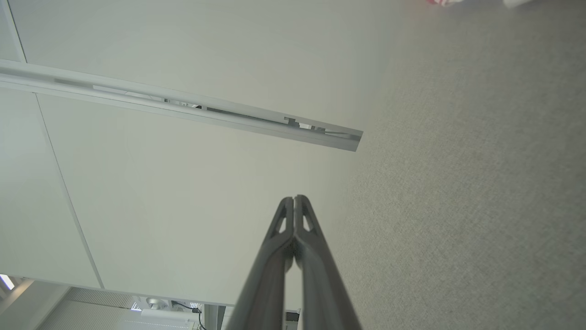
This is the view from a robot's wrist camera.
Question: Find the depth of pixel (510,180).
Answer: The estimated depth of pixel (510,180) from the camera is 12.7 cm.

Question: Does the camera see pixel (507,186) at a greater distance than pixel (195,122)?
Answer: no

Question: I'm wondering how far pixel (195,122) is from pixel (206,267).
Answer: The distance from pixel (206,267) to pixel (195,122) is 63.1 cm.

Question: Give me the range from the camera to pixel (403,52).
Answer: The scene depth at pixel (403,52) is 29.5 cm.

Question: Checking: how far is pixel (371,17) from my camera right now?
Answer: Along the camera's viewing axis, pixel (371,17) is 54.4 cm out.

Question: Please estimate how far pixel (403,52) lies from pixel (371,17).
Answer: Straight-line distance, pixel (403,52) to pixel (371,17): 33.0 cm.

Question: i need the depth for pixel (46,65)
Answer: Looking through the camera, pixel (46,65) is about 53.4 cm away.

